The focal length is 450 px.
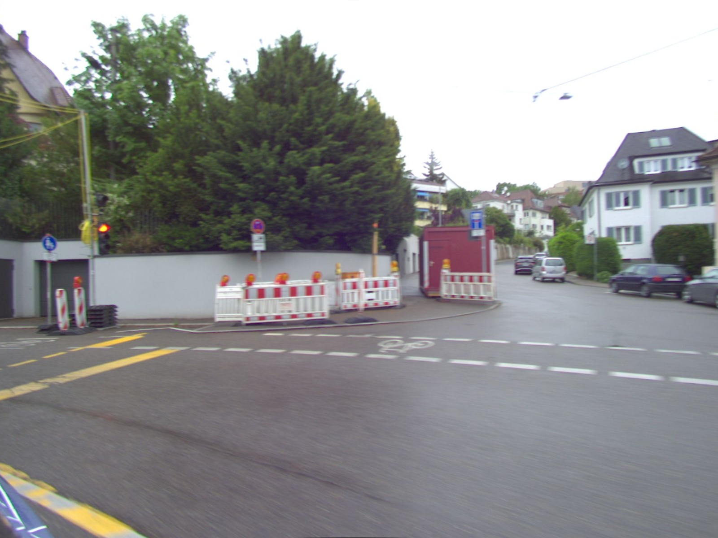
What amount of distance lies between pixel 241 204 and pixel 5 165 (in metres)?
11.3

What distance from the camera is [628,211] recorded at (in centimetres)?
3691

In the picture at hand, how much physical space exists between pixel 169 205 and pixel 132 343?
6.07 metres

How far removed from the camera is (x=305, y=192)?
13504 mm

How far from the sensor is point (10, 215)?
16.4 meters

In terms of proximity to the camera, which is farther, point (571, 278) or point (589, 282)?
point (571, 278)

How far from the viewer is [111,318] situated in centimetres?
1271

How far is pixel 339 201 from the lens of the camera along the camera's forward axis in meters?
13.9

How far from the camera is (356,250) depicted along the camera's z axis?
15.9m

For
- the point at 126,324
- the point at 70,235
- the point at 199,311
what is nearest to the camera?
the point at 126,324

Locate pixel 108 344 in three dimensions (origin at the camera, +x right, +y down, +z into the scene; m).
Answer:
(-5.35, 1.57, 9.51)

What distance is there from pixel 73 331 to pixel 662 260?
38.0 meters

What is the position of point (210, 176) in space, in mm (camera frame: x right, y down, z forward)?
(-4489, -2710, 13485)

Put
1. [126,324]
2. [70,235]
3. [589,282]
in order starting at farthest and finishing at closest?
[589,282]
[70,235]
[126,324]

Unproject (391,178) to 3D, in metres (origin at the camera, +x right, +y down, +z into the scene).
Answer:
(1.15, -3.11, 15.78)

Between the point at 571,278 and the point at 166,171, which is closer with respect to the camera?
the point at 166,171

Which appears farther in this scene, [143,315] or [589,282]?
[589,282]

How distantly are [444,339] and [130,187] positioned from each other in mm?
12586

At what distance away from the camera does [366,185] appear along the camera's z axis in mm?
14383

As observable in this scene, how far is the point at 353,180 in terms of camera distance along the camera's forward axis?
45.2 ft

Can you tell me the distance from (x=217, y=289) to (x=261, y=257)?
2.70 m

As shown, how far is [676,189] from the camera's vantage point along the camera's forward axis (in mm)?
36757

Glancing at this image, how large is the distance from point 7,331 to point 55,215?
5979 mm
